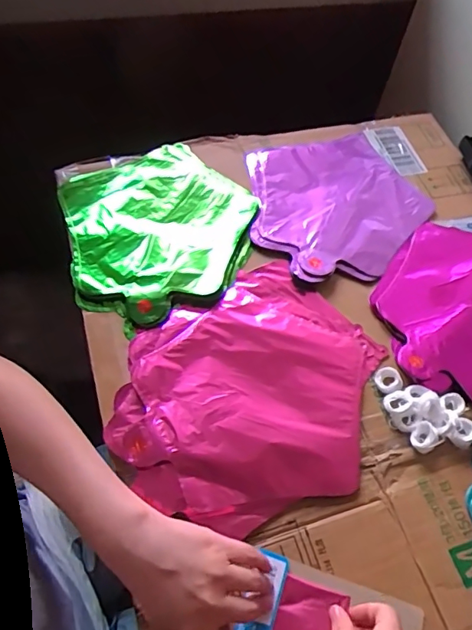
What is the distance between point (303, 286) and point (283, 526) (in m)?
0.27

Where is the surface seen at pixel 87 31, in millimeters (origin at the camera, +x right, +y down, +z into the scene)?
(-277, -530, 940)

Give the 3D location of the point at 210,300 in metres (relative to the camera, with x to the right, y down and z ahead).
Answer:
(-0.030, -0.017, 0.582)

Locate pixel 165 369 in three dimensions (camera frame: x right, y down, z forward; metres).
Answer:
(-0.074, 0.058, 0.529)

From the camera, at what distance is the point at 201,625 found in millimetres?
380

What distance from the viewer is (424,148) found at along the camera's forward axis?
804 millimetres

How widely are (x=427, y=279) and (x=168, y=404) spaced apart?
0.35m

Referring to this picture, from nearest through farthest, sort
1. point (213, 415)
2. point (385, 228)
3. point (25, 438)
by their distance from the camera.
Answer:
point (25, 438) < point (213, 415) < point (385, 228)

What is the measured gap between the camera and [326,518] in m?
0.48

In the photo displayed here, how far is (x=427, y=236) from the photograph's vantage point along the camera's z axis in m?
0.66

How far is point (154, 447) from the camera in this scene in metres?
0.48

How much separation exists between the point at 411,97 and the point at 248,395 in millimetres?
903

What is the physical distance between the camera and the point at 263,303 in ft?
1.93

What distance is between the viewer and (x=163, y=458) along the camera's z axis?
0.48 m

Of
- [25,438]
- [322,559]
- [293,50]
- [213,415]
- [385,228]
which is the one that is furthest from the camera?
[293,50]

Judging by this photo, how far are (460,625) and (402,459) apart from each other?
0.15m

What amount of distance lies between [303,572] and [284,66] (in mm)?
949

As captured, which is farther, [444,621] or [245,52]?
[245,52]

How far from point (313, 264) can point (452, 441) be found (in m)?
0.25

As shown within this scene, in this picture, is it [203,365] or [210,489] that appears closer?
[210,489]

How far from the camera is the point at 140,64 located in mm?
991

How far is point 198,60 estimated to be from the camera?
39.72 inches

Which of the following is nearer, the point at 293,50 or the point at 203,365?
the point at 203,365
